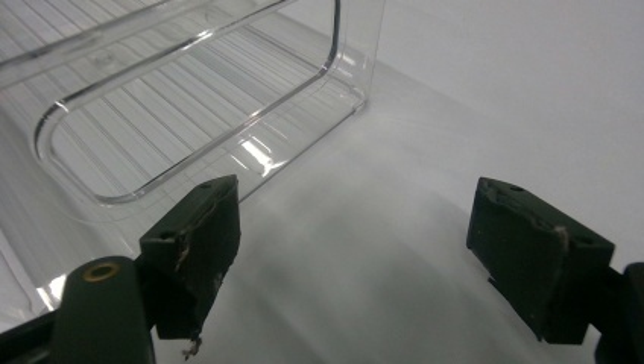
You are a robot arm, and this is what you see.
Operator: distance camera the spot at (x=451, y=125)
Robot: Its depth is about 0.159 m.
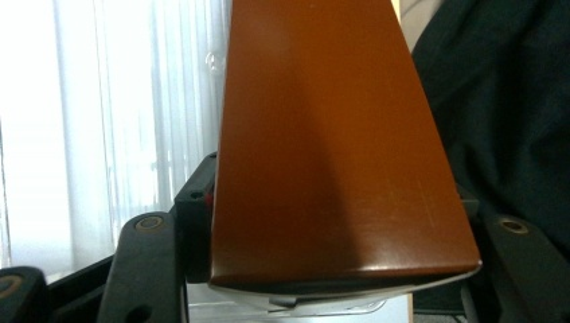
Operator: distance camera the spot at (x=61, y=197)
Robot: Its depth is about 0.195 m.
